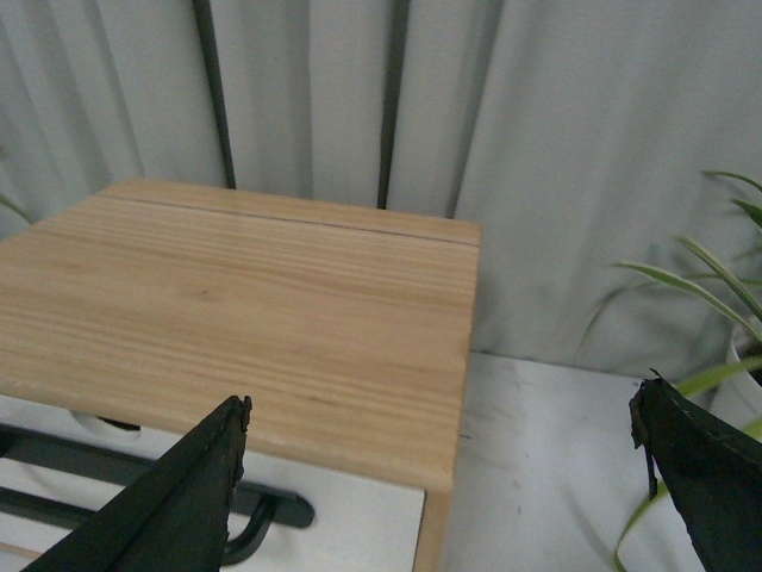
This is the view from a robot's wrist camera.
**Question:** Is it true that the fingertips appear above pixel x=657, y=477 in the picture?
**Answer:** Yes.

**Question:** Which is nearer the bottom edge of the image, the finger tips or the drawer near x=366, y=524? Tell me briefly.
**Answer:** The drawer near x=366, y=524 is closer to the bottom edge than the finger tips.

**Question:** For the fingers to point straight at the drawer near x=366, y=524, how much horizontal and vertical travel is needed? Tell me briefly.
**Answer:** Slide 16 millimetres left and 146 millimetres down.

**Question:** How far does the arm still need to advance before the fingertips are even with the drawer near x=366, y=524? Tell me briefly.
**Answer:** Approximately 68 millimetres.

